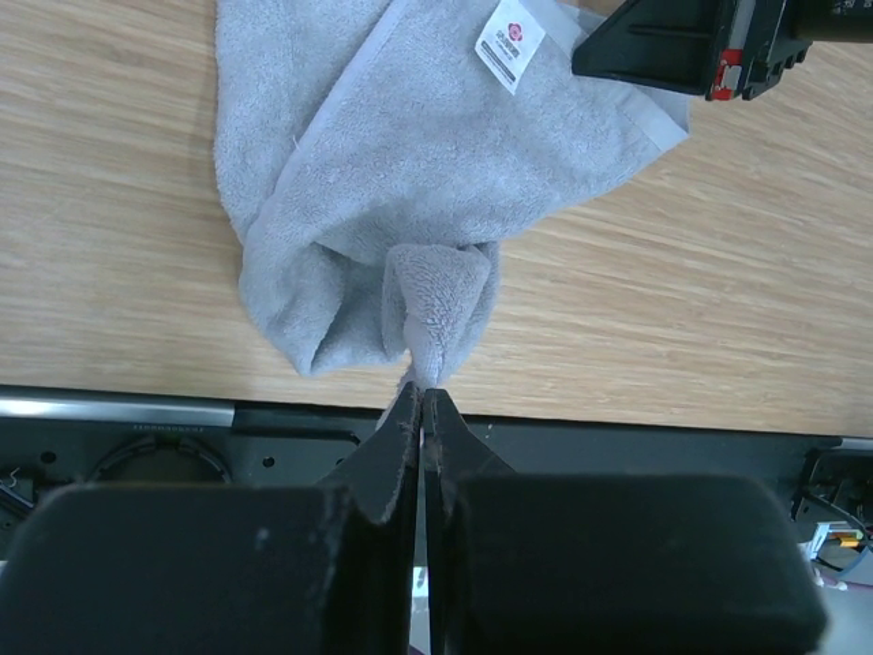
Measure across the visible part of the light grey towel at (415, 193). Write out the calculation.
True span ≈ 20.7 cm
Endpoints: (221, 193), (599, 193)
Span in pixels = 599 − 221 = 378 px
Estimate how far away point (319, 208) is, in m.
0.241
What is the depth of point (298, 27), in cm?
23.5
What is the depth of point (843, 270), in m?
0.421
